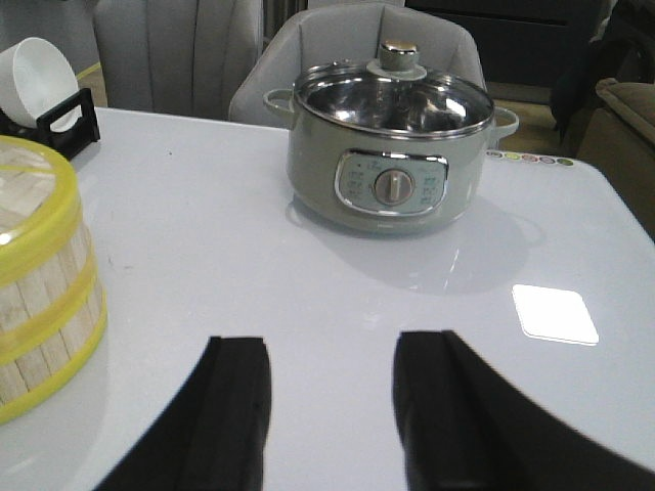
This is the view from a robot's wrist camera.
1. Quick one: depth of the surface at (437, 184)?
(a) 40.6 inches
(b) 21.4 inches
b
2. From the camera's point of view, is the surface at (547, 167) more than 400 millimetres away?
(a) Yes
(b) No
a
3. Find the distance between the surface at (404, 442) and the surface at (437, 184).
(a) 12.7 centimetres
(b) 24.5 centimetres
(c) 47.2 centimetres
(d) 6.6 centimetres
c
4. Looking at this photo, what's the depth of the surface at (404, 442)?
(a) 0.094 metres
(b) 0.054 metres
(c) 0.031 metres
a
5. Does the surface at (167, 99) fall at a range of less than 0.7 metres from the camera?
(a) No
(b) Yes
a
